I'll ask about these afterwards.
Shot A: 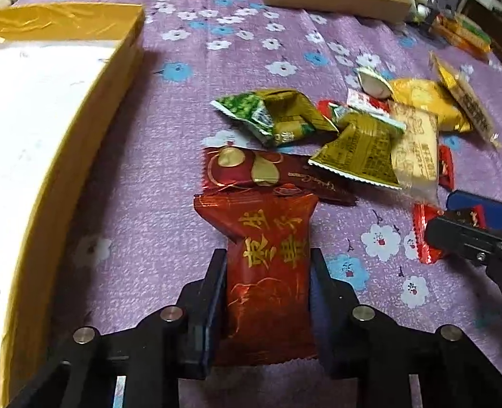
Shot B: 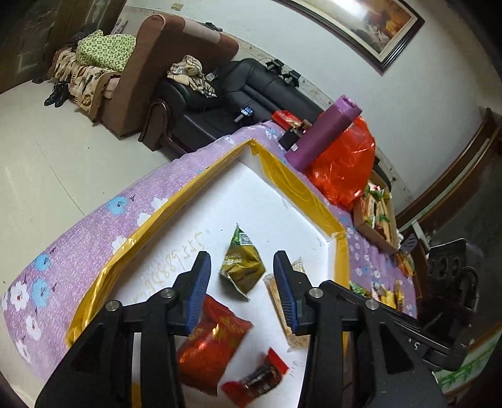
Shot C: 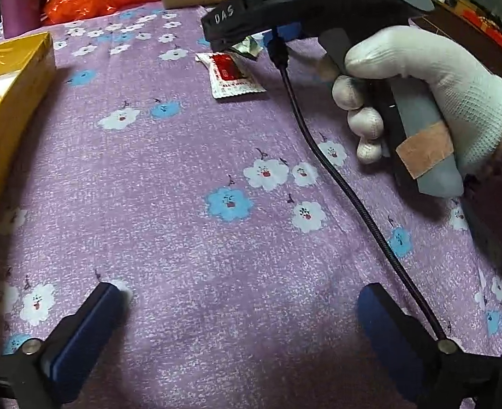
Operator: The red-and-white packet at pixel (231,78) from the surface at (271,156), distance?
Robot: 7.9 cm
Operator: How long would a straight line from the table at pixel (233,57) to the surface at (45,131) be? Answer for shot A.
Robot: 15.8 cm
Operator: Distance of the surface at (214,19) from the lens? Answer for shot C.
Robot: 15.9 cm
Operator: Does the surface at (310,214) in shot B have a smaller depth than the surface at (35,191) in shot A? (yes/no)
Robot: No
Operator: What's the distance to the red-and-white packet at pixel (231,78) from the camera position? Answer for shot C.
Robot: 20.3 cm
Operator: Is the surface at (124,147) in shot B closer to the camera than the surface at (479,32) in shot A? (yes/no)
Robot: No
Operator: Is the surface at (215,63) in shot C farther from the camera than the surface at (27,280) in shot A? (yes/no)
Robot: Yes
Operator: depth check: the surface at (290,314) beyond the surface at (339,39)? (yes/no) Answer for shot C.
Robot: No
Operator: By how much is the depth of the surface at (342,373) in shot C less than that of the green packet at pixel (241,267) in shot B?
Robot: 4.4 cm
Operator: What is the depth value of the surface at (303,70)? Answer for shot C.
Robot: 24.6 cm
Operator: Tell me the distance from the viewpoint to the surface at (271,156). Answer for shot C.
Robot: 17.2 cm
